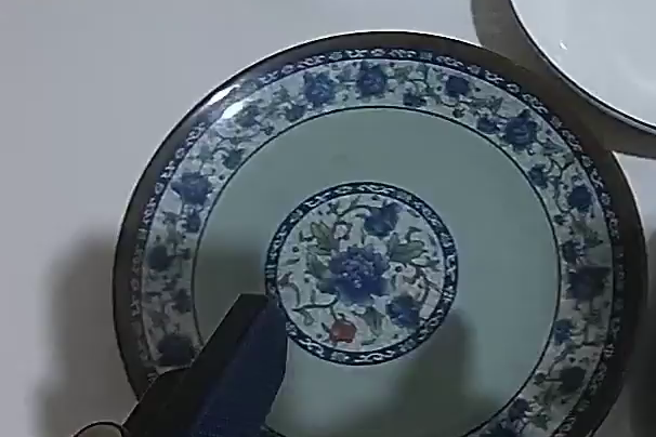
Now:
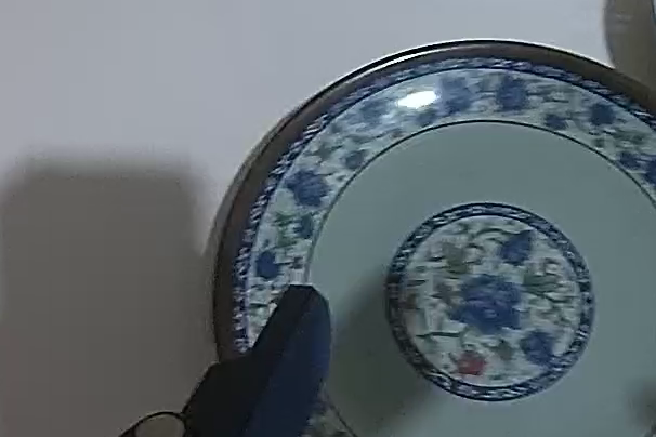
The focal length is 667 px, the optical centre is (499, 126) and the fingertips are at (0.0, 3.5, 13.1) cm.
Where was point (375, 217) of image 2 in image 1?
[252, 208]
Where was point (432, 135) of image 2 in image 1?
[301, 128]
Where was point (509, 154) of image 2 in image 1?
[372, 135]
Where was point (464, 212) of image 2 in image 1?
[333, 193]
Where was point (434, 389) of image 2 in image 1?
[309, 358]
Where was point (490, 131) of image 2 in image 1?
[354, 117]
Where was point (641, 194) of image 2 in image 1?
[502, 155]
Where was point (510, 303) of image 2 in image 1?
[377, 272]
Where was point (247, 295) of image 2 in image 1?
[143, 285]
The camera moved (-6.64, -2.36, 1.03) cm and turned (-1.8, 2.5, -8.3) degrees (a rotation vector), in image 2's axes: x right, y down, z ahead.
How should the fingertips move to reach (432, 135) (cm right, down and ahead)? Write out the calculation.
Same point in image 1: (301, 128)
Lens distortion: small
Corrected for the turn = (301, 128) rotated by (1.8, -2.5, 8.3) degrees = (272, 76)
Parallax in x = 272 − 432 = -160 px
Pixels from centre = 272 − 499 = -227 px
Depth = (focal length × move right − pixels from centre × move ahead) / parallax = (667 × (-6.64) − (-227) × 1.03) / (-160) = (-4428.88 − (-233.81)) / (-160) = -4195.07 / (-160) = 26.2 cm
Right of the camera = (x − centre x) × depth / focal length = (432 − 499) × 26.2 / 667 = -2.6 cm
Down from the camera = (y − centre y) × depth / focal length = (135 − 126) × 26.2 / 667 = 0.4 cm
Offset = (right, down, depth) − fingertips = (-2.6, 0.4, 26.2) − (0.0, 3.5, 13.1) = (-2.6, -3.1, 13.1) cm
Would closing now pinch that exact spot? no
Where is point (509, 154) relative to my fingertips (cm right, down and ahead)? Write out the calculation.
Same point in image 1: (372, 135)
Lens distortion: small
Corrected for the turn = (372, 135) rotated by (1.8, -2.5, 8.3) degrees = (343, 93)
Parallax in x = 343 − 509 = -166 px
Pixels from centre = 343 − 499 = -156 px
Depth = (focal length × move right − pixels from centre × move ahead) / parallax = (667 × (-6.64) − (-156) × 1.03) / (-166) = (-4428.88 − (-160.68)) / (-166) = -4268.2 / (-166) = 25.7 cm
Right of the camera = (x − centre x) × depth / focal length = (509 − 499) × 25.7 / 667 = 0.4 cm
Down from the camera = (y − centre y) × depth / focal length = (154 − 126) × 25.7 / 667 = 1.1 cm
Offset = (right, down, depth) − fingertips = (0.4, 1.1, 25.7) − (0.0, 3.5, 13.1) = (0.4, -2.4, 12.6) cm
Would closing now pinch that exact spot? no
